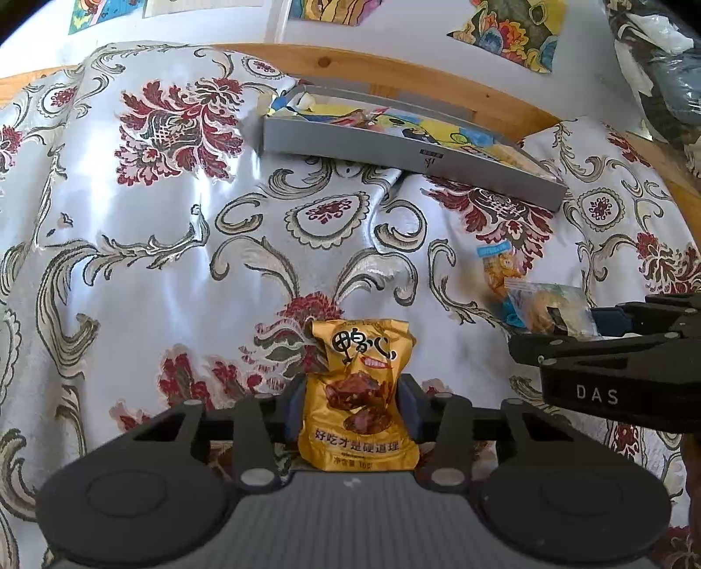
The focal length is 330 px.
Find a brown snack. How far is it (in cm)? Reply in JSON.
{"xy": [359, 390], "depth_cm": 14.5}
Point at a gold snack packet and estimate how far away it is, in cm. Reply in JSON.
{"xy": [351, 427], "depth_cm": 13.7}
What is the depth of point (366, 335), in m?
0.170
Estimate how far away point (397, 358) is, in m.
0.163
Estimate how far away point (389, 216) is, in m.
0.257
